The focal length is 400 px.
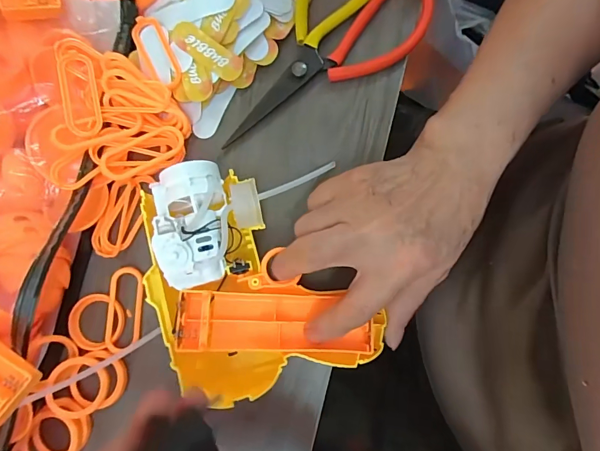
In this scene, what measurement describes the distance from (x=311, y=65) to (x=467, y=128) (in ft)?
0.37

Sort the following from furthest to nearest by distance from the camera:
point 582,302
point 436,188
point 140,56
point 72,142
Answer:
point 140,56 → point 72,142 → point 436,188 → point 582,302

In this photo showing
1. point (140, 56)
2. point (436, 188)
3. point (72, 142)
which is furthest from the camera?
point (140, 56)

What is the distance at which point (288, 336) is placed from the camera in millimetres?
234

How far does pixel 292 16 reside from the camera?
0.28 metres

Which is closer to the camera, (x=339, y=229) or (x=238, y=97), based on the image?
(x=339, y=229)

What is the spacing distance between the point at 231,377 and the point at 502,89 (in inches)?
8.96

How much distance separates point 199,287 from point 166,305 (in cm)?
2.1

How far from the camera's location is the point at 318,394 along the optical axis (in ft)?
0.82

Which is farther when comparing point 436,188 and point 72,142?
point 72,142

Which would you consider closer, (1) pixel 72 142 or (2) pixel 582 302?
(2) pixel 582 302

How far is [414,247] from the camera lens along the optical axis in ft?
0.66

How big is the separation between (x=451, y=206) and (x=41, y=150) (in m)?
0.24

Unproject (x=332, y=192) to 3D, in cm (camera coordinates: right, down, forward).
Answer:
(1.9, -2.0, 23.2)

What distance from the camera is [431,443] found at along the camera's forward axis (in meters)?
0.35

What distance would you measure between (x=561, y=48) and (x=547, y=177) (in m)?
0.08

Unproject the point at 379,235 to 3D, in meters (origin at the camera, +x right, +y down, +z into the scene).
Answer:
(0.041, 0.005, 0.204)

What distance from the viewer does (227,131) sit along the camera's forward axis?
0.908 ft

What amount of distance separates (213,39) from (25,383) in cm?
22.6

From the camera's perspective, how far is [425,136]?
238 millimetres

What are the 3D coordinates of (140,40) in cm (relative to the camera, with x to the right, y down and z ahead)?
(-10.9, -12.6, 27.1)

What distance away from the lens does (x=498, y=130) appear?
8.82 inches

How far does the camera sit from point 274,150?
269 mm
